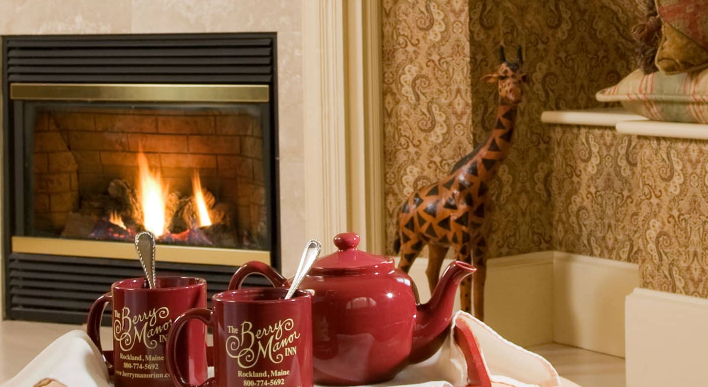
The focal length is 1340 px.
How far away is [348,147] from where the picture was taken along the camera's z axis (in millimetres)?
3834

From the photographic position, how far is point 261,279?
11.6ft

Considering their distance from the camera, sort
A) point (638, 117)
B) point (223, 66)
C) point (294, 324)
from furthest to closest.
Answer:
1. point (223, 66)
2. point (638, 117)
3. point (294, 324)

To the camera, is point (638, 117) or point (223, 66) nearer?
point (638, 117)

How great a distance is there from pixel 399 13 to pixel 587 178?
71 centimetres

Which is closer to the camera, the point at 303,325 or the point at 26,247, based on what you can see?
the point at 303,325

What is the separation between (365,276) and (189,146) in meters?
2.83

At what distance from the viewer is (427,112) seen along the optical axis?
12.3 ft

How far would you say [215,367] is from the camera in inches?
54.3

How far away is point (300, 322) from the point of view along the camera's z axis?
1347mm

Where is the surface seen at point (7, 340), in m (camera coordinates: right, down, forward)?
(-1.03, 0.44, 4.09)

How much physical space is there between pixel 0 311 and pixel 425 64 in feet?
5.48

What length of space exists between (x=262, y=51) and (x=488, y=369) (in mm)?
2555

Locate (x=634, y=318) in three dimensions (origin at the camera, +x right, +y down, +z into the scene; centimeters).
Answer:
(70, 31, 328)

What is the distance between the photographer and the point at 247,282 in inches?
132

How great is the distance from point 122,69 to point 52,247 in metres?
0.63

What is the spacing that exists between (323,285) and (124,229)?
3.02m

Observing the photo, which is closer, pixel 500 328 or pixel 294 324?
pixel 294 324

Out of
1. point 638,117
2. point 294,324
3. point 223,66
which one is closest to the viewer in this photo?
point 294,324

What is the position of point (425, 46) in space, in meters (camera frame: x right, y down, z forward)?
(0.20, -0.41, 3.74)

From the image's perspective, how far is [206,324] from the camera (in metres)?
1.43

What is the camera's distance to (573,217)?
3806 millimetres

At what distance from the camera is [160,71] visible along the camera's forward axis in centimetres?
415
